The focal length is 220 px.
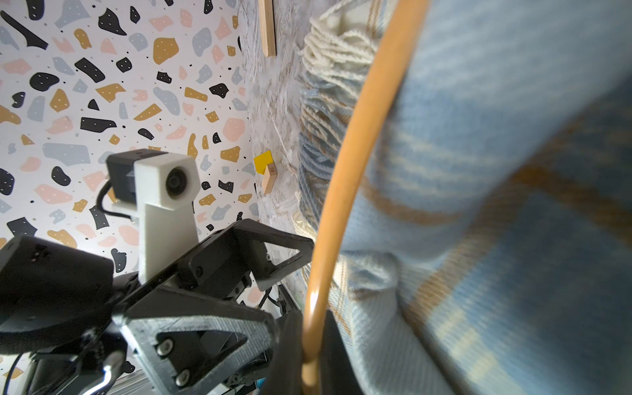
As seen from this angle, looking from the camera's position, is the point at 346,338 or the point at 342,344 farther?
the point at 346,338

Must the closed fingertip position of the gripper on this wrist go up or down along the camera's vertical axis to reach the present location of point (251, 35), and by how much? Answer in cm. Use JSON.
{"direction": "up", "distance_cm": 33.9}

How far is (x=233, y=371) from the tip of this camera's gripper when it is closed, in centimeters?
7.0

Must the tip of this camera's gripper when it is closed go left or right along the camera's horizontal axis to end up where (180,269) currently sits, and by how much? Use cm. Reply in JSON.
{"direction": "left", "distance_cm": 8.7}

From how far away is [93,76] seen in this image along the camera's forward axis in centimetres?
45.3

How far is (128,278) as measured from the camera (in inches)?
7.29

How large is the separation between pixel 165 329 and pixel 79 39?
60.2cm

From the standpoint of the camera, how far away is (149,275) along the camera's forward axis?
0.139 m

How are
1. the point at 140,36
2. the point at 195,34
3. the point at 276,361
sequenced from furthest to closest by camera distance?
the point at 195,34
the point at 140,36
the point at 276,361

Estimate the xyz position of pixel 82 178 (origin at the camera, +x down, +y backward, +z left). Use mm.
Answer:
(-36, -485, 503)

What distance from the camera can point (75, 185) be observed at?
0.483m

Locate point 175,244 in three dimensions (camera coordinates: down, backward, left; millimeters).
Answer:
(32, -157, 96)

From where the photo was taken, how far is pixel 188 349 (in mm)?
128

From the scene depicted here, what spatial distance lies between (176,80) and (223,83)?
0.341 ft

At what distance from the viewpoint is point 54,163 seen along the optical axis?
0.460 metres

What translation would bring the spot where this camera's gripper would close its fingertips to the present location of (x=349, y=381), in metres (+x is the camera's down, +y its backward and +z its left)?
(-0.004, 0.036, -0.010)

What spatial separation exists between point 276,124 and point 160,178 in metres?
0.275

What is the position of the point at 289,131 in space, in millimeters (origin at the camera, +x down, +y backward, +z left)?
(-93, -341, 34)

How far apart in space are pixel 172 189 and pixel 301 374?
0.126 meters

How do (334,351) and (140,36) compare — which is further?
(140,36)

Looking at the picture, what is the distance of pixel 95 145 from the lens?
0.481m

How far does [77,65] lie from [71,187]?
0.769 feet

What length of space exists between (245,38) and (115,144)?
36.4 centimetres

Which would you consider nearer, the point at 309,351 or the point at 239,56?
the point at 309,351

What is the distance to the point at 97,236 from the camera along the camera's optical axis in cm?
52.2

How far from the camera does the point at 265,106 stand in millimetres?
421

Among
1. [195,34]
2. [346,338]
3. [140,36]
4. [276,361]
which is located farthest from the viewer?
[195,34]
